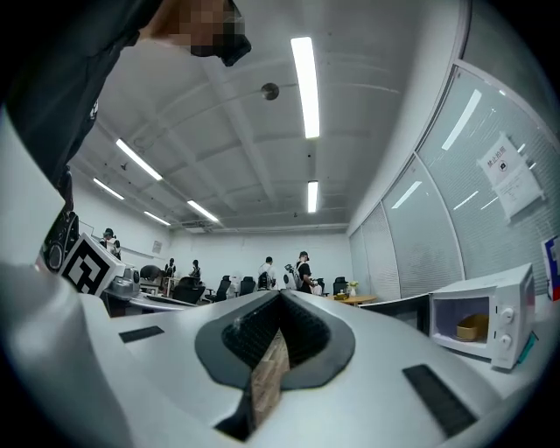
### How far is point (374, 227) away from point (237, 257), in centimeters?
~411.0 centimeters

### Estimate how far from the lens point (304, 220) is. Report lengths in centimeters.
~440.7 centimeters

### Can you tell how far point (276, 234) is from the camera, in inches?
~177.1 inches

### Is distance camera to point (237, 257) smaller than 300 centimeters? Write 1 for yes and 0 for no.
0

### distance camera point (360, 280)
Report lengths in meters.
~2.874 meters

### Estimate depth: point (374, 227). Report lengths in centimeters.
~222.6 centimeters

